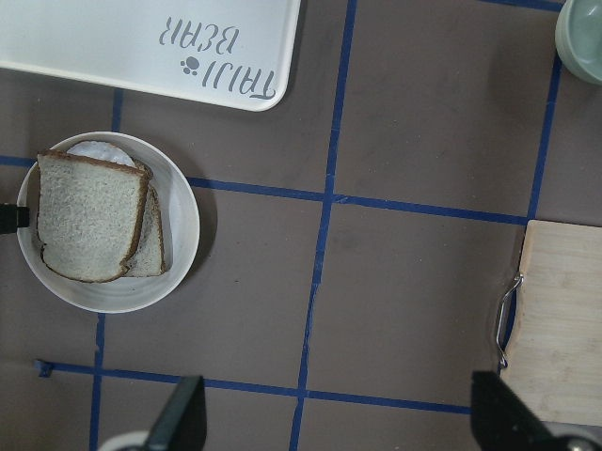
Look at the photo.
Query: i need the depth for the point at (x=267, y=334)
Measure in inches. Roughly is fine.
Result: 20
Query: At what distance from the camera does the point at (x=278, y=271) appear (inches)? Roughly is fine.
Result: 20
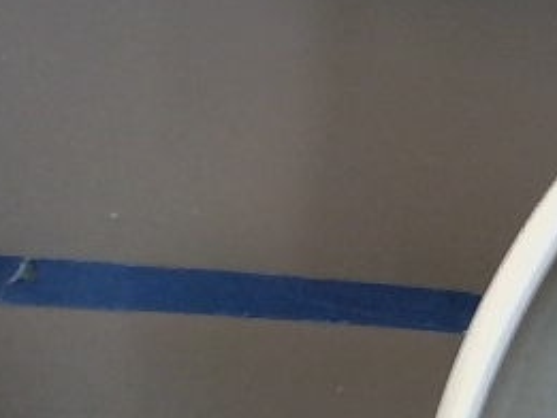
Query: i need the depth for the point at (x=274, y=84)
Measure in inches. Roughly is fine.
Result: 8
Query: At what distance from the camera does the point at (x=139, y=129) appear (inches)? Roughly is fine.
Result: 8
